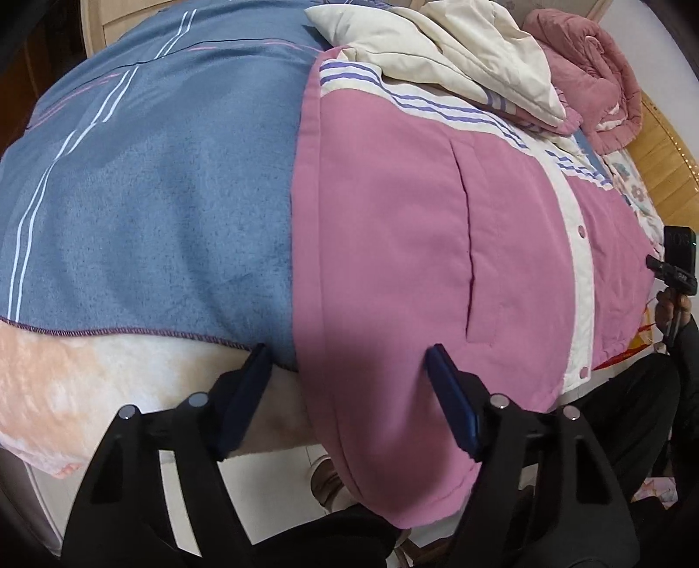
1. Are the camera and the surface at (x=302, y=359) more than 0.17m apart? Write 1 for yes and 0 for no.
0
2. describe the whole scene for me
a pink garment with white and blue striped trim is laid out on a bed, next to a blue cloth with white lines. cream fabric and a rolled pink bundle sit toward the far end. black gripper jaws show at the bottom, and someone in dark clothes is holding a black device on the right.
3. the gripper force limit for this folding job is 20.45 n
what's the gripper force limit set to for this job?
20.45 n
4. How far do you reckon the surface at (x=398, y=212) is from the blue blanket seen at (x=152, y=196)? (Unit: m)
About 0.119m.
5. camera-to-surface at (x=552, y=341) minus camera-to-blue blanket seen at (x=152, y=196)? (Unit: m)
Depth difference is 0.057m.
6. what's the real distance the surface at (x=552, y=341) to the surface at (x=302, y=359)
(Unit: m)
My estimate is 0.180m.
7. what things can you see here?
there's a pink jacket-like garment with a white snap strip, a blue cloth with white lines, some cream fabric, a rolled-up pink bundle, and a person holding a black device.
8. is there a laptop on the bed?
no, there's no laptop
